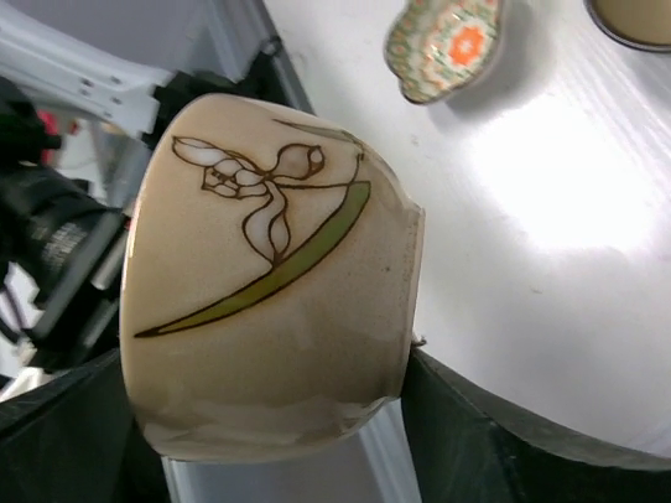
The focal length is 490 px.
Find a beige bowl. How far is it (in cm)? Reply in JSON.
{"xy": [272, 254], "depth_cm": 10.8}
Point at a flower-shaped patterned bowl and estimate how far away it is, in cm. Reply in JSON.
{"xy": [441, 46], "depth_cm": 38.5}
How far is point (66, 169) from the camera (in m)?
1.37
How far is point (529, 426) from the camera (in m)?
0.09
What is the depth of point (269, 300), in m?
0.11
